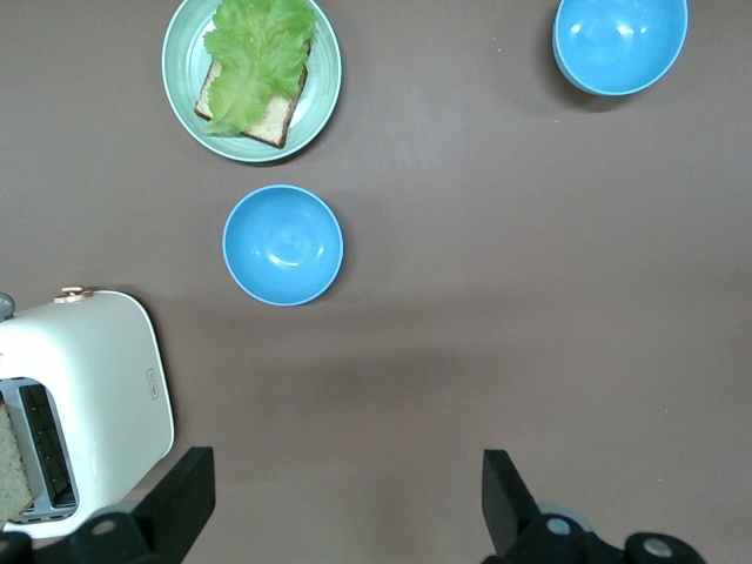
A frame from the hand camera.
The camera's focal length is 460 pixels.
**Question:** Measured from the gripper fingertips, where does the toaster sit? Use centimeters and the camera axes x forward, y left, z up, and give x, y, z.
**Answer:** (27.0, 27.5, -2.0)

